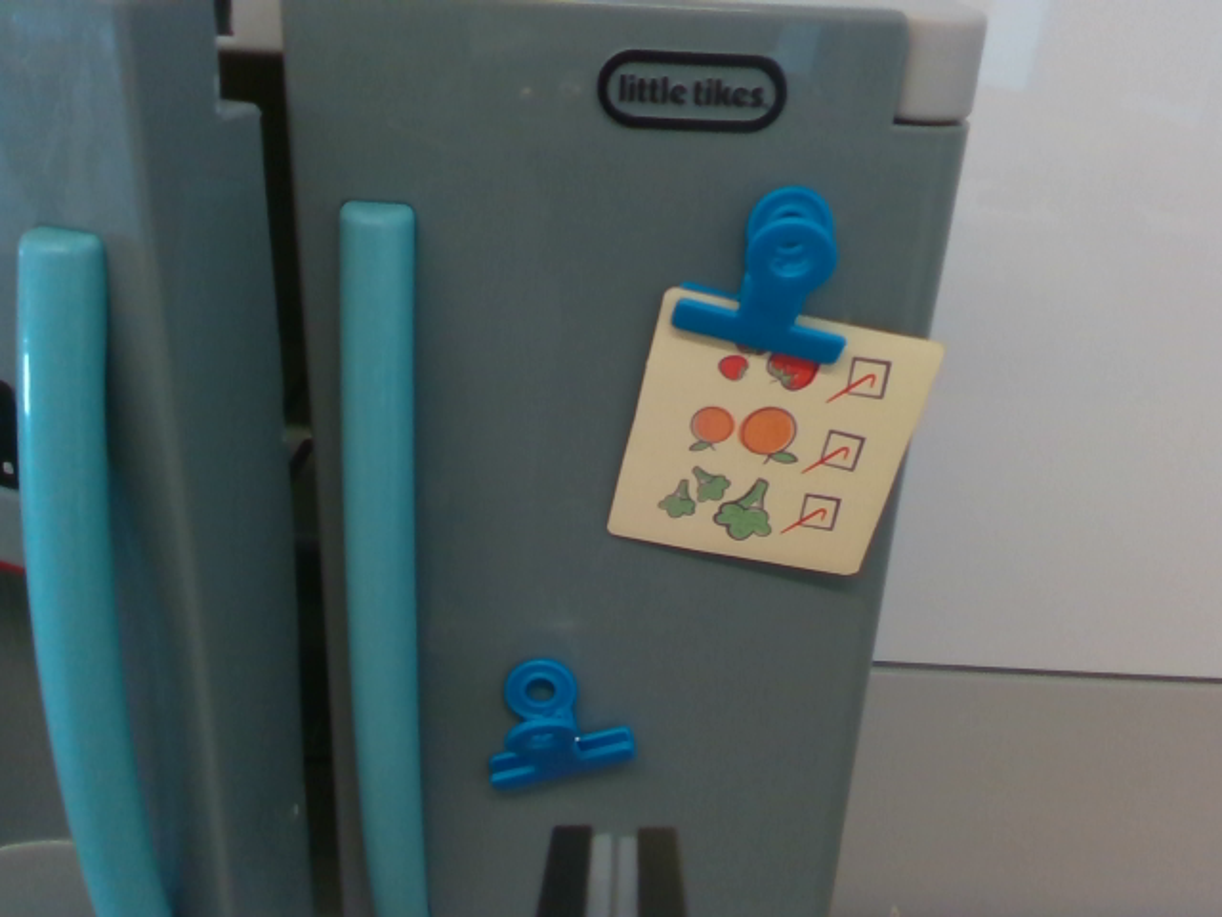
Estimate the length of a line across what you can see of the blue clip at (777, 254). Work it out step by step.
Physical span ≈ 4.2 cm
Endpoints: (754, 346), (794, 187)
Span in pixels = sqrt((794 - 754)^2 + (346 - 187)^2) = 164 px
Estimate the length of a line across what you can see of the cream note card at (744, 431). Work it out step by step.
Physical span ≈ 7.4 cm
Endpoints: (638, 409), (897, 463)
Span in pixels = sqrt((897 - 638)^2 + (463 - 409)^2) = 265 px
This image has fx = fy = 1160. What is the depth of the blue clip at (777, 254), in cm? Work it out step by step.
Distance from the camera = focal length * physical span / span in pixels = 1160 * 4.2 / 164 = 29.7 cm
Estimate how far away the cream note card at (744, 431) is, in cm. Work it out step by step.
Distance from the camera = focal length * physical span / span in pixels = 1160 * 7.4 / 265 = 32.4 cm
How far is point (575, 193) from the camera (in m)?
0.307
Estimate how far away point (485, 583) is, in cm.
35.9
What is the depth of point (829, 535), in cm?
34.1
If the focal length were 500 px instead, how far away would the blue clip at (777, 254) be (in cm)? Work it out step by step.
Distance from the camera = focal length * physical span / span in pixels = 500 * 4.2 / 164 = 12.8 cm
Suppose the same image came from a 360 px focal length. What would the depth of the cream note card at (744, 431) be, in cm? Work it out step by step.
Distance from the camera = focal length * physical span / span in pixels = 360 * 7.4 / 265 = 10.1 cm
